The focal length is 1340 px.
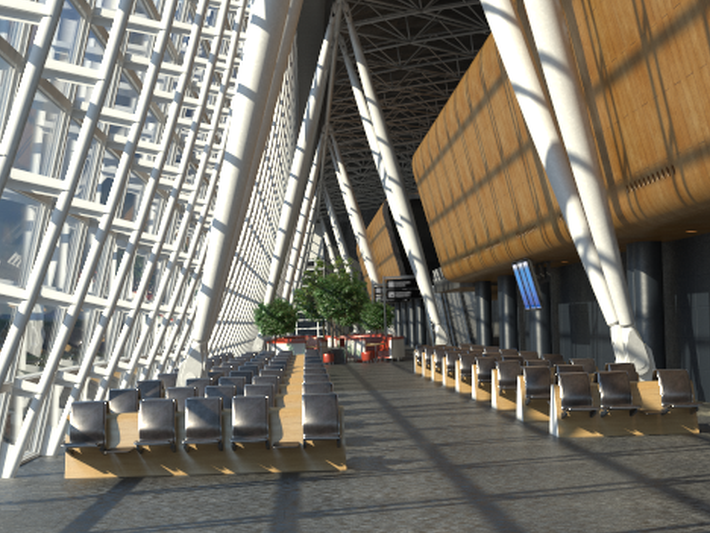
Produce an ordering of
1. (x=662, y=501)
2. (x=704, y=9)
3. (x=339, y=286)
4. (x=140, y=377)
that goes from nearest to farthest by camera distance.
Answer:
(x=662, y=501), (x=704, y=9), (x=140, y=377), (x=339, y=286)

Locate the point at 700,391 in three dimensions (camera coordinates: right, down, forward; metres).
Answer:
(6.30, 2.30, 25.18)

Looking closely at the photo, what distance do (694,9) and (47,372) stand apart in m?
8.96

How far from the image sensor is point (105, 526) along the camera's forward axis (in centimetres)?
1132

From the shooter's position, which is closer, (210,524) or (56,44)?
(210,524)

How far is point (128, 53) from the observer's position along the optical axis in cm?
1835

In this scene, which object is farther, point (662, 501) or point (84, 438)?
point (84, 438)

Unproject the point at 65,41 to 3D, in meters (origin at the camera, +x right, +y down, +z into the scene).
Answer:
(-3.24, -2.52, 14.90)

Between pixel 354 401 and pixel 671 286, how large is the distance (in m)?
6.81

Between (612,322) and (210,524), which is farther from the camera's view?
(612,322)

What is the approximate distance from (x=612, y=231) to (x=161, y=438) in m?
10.4

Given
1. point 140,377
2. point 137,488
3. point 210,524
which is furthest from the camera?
point 140,377

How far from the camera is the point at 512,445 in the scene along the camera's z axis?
17.6m

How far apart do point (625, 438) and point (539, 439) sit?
3.70ft

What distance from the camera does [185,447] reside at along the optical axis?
590 inches

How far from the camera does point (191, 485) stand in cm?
1416

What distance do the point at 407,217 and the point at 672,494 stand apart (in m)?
42.9

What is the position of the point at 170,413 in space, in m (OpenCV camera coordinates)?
(-2.13, 1.71, 15.32)

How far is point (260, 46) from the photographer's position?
869 inches

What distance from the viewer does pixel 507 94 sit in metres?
29.8

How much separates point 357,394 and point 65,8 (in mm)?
18071

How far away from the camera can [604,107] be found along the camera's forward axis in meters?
22.2

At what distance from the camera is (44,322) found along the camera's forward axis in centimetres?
1696
